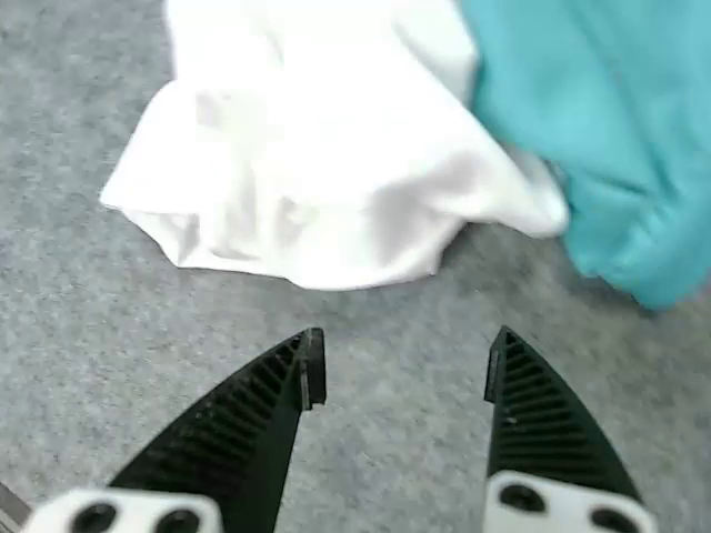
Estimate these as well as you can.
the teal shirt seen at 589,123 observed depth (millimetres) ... 155
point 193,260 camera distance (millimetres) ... 219
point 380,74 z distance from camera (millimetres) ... 161
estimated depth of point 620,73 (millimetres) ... 161
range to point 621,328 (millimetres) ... 195
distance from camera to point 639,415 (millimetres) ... 197
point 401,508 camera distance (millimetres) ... 214
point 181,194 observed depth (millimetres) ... 206
